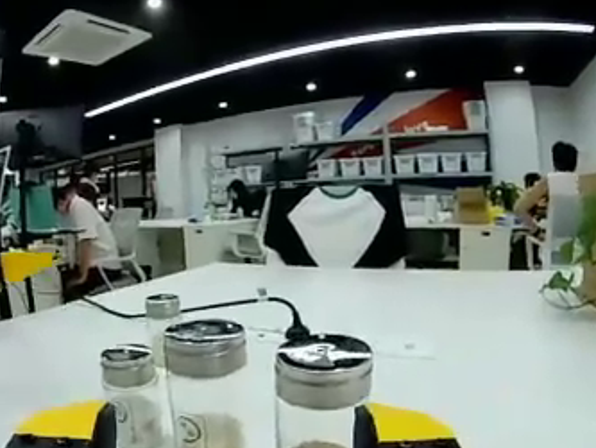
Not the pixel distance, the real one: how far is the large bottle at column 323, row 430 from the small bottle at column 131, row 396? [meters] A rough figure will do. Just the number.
0.16
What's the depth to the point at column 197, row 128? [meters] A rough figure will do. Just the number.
5.81
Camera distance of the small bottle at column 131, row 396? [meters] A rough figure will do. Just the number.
0.25
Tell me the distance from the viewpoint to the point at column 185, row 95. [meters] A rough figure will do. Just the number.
5.32
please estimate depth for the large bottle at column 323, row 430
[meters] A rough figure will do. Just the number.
0.18
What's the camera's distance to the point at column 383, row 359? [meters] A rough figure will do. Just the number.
0.45
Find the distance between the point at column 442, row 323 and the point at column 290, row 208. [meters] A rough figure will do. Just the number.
0.78
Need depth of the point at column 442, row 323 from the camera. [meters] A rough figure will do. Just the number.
0.57
